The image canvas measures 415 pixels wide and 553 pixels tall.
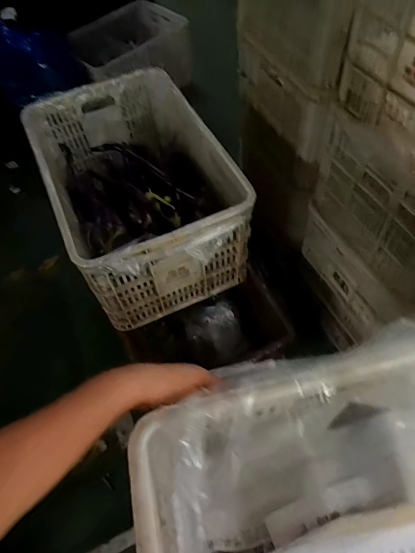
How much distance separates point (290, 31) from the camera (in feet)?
2.847

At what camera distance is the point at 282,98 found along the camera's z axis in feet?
3.311

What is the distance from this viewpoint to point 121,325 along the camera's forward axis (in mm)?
1065

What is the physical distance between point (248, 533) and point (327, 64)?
841mm

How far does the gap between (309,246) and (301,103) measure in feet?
1.435

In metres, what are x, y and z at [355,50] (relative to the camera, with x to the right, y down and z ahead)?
(0.278, -0.425, 0.737)

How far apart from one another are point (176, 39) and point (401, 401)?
6.786 feet

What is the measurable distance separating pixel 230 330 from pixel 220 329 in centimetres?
3.2

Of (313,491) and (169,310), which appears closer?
(313,491)

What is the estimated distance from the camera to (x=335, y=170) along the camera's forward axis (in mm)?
941

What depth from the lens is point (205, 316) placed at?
124.0 centimetres

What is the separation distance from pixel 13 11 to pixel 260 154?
1.107 meters

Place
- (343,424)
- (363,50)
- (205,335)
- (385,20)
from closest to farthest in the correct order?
(343,424)
(385,20)
(363,50)
(205,335)

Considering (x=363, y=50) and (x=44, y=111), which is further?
(x=44, y=111)

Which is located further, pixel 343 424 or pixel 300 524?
pixel 343 424

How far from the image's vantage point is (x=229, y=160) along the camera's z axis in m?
0.889

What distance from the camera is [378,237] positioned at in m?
0.916

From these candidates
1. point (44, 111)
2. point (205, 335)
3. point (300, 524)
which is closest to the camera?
point (300, 524)

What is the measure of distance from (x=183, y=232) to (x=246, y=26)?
587 mm

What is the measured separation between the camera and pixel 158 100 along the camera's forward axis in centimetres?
117.9

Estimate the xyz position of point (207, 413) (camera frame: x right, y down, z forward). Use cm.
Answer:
(0.0, 12.7, 36.2)

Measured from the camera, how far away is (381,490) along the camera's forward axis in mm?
334

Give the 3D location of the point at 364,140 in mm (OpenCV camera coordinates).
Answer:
(325, -282, 809)
